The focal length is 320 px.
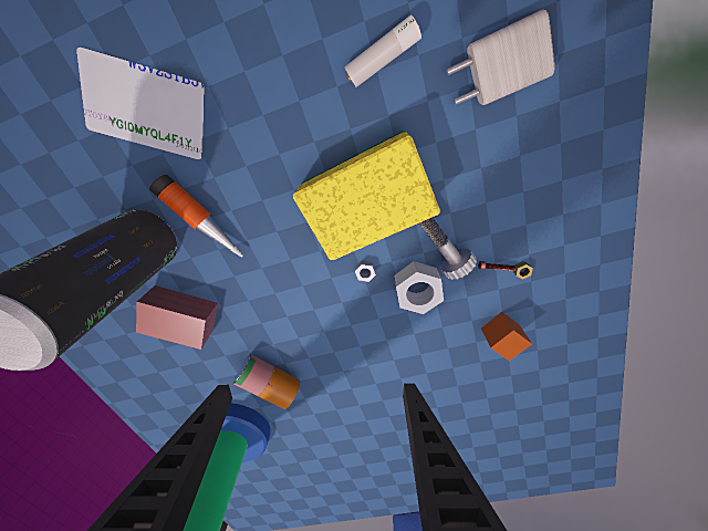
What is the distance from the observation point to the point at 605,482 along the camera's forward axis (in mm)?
436

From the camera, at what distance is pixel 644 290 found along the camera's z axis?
1.14m

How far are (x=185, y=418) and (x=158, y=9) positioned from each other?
1.363 ft

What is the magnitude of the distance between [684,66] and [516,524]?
2343 millimetres

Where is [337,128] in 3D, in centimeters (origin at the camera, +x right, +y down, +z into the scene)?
(-1.2, -10.1, 23.7)

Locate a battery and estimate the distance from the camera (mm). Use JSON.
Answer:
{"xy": [384, 51], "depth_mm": 202}

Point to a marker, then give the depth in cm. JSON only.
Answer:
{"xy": [189, 210], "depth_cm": 25.3}

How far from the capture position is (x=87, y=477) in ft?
1.53

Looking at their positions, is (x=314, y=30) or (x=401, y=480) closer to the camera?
(x=314, y=30)

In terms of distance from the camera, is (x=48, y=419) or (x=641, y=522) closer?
(x=48, y=419)

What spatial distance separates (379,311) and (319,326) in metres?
0.06

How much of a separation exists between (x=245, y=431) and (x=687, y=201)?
53.48 inches

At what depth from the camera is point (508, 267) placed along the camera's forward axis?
11.04 inches

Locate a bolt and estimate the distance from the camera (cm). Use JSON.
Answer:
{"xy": [455, 259], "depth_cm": 26.2}

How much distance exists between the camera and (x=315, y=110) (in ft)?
0.76

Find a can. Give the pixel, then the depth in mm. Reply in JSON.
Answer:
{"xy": [77, 285], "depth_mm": 187}

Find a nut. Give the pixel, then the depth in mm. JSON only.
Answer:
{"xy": [365, 276], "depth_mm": 290}

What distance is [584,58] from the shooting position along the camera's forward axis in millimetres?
212

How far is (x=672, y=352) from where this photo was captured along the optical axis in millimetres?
1262

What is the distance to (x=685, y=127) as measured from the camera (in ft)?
2.91

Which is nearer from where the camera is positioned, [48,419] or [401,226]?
[401,226]

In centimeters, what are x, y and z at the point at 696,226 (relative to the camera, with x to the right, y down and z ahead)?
(108.8, -12.5, 101.9)

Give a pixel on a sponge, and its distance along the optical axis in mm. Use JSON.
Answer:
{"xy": [367, 197], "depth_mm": 225}
